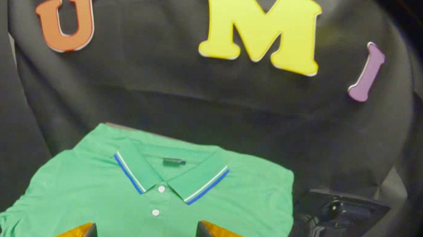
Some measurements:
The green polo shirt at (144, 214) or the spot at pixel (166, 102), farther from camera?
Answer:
the spot at pixel (166, 102)
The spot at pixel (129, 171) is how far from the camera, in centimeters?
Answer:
roughly 23.8 cm
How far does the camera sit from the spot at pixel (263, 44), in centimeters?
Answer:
roughly 51.2 cm
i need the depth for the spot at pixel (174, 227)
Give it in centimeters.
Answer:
roughly 18.1 cm
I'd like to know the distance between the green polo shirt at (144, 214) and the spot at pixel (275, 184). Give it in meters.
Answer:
roughly 0.204 m
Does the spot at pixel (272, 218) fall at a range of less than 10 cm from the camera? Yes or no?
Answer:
no
